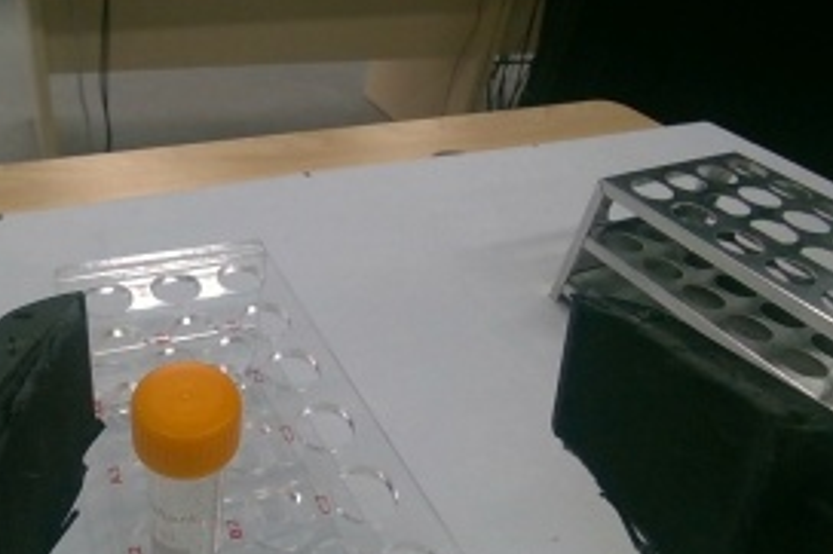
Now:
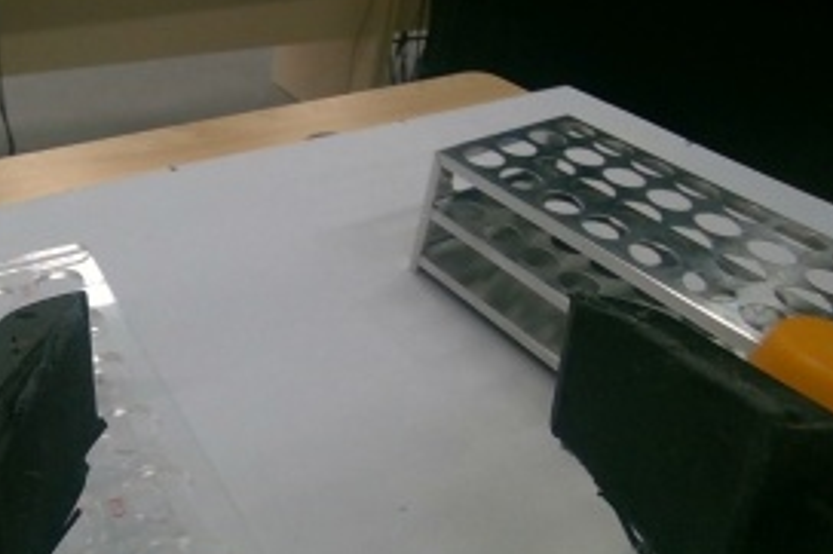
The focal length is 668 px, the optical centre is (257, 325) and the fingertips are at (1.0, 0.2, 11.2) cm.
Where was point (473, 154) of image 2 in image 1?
[638, 184]
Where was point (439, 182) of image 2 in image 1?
[598, 210]
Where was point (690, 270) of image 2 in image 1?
out of view
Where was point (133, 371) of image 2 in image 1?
[320, 370]
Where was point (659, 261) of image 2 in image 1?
out of view
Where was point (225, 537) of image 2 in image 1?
[433, 545]
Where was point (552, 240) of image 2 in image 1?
[720, 279]
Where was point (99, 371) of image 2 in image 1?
[263, 369]
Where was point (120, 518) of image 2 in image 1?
[328, 516]
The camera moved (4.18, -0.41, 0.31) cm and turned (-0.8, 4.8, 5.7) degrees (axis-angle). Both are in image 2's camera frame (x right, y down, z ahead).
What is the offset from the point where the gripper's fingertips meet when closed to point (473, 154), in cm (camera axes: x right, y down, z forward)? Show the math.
In image 1: (638, 184)
Lens distortion: small
With the camera's turn undone = (638, 184) rotated by (0.8, -4.8, -5.7) degrees = (553, 147)
Parallax in x = 553 - 473 = 80 px
Pixels from centre = 553 - 257 = 296 px
Depth = (focal length * move right - pixels from centre * move ahead) / parallax = (668 * 4.18 - 296 * 0.31) / 80 = (2792.24 - 91.76) / 80 = 2700.48 / 80 = 33.8 cm
Right of the camera = (x - centre x) * depth / focal length = (473 - 257) * 33.8 / 668 = 10.9 cm
Down from the camera = (y - centre y) * depth / focal length = (154 - 325) * 33.8 / 668 = -8.7 cm
Offset = (right, down, depth) - fingertips = (10.9, -8.7, 33.8) - (1.0, 0.2, 11.2) = (9.9, -8.9, 22.6) cm
Would closing now pinch that exact spot? no
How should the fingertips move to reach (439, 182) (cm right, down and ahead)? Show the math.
In image 1: (598, 210)
Lens distortion: small
With the camera's turn undone = (598, 210) rotated by (0.8, -4.8, -5.7) degrees = (518, 175)
Parallax in x = 518 - 439 = 79 px
Pixels from centre = 518 - 257 = 261 px
Depth = (focal length * move right - pixels from centre * move ahead) / parallax = (668 * 4.18 - 261 * 0.31) / 79 = (2792.24 - 80.91) / 79 = 2711.33 / 79 = 34.3 cm
Right of the camera = (x - centre x) * depth / focal length = (439 - 257) * 34.3 / 668 = 9.3 cm
Down from the camera = (y - centre y) * depth / focal length = (182 - 325) * 34.3 / 668 = -7.3 cm
Offset = (right, down, depth) - fingertips = (9.3, -7.3, 34.3) - (1.0, 0.2, 11.2) = (8.3, -7.5, 23.1) cm
Would closing now pinch that exact spot? no
